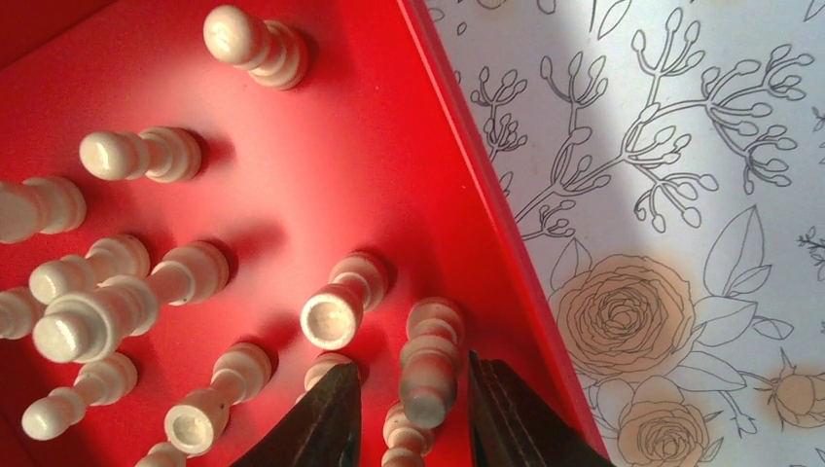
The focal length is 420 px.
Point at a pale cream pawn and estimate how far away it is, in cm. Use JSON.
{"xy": [92, 318], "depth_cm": 8.2}
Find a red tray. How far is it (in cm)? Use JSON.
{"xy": [347, 167], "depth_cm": 11.2}
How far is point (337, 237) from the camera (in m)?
0.12
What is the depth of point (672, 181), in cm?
11.0
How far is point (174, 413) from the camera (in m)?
0.10
